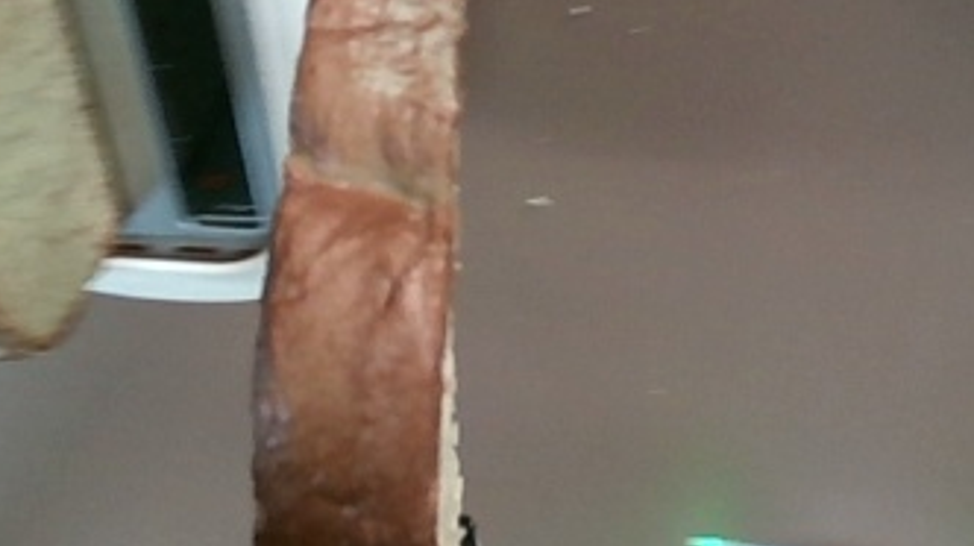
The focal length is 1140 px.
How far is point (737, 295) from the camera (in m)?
0.54
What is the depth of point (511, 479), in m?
0.64
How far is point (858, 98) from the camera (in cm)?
46.2
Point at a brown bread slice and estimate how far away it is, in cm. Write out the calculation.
Location: (365, 221)
Endpoints: (270, 252), (454, 254)
Apparent size = sqrt((454 - 270)**2 + (254 - 252)**2) = 184 px
True size ~ 1.6 cm
Distance from the camera = focal length * true size / apparent size = 1140 * 1.6 / 184 = 9.9 cm
